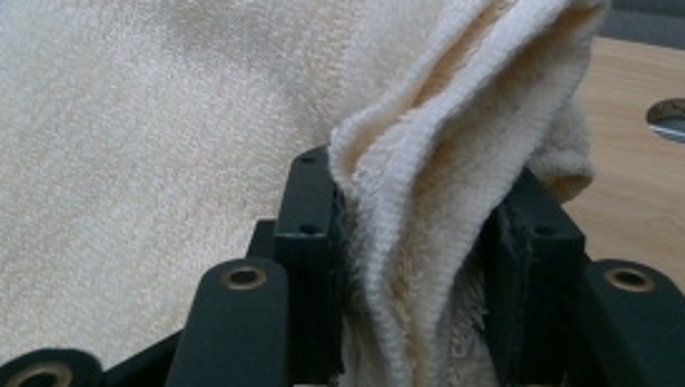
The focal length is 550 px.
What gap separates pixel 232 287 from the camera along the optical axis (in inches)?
2.71

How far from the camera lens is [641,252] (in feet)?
1.01

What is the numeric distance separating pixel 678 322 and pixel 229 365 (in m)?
0.05

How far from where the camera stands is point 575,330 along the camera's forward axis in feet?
0.24

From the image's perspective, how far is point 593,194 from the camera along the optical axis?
1.122 ft

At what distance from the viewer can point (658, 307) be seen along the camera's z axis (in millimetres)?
63

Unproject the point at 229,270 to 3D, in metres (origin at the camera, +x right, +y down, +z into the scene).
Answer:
(-0.015, 0.010, 0.072)

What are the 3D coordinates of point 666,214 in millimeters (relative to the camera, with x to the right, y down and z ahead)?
(193, 13, 320)

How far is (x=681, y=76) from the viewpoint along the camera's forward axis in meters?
0.40

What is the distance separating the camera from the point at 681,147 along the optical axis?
1.159ft

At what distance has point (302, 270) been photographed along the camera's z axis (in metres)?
0.07

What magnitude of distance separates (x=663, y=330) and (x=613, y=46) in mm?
449

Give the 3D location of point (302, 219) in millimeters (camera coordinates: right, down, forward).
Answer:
(-5, 4, 76)

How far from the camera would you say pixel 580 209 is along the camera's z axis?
33.6cm
